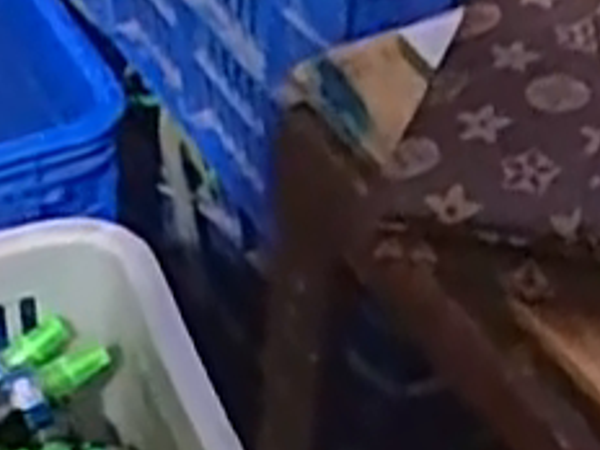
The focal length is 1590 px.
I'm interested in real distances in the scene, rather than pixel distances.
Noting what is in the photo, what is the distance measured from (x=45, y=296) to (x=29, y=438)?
0.073 m

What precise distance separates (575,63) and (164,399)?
434 mm

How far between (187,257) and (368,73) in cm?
47.2

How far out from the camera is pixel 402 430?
3.066ft

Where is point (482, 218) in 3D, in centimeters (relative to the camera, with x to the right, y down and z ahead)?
(5.2, -0.2, 45.4)

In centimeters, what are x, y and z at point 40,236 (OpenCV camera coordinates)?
(-13.1, 0.6, 80.6)

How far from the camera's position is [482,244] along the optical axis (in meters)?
0.456

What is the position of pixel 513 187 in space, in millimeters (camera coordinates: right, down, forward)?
(62, -11, 457)

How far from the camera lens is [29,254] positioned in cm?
80.4

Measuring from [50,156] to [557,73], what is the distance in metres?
0.446

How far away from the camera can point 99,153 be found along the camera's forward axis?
892mm

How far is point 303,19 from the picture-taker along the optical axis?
2.419ft

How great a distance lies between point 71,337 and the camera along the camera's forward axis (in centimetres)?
83.8

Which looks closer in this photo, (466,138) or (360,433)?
(466,138)

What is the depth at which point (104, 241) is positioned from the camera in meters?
0.814

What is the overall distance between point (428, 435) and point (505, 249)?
19.86 inches

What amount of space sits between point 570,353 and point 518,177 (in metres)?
0.054

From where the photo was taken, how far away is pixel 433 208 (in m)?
0.454

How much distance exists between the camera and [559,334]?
0.466m
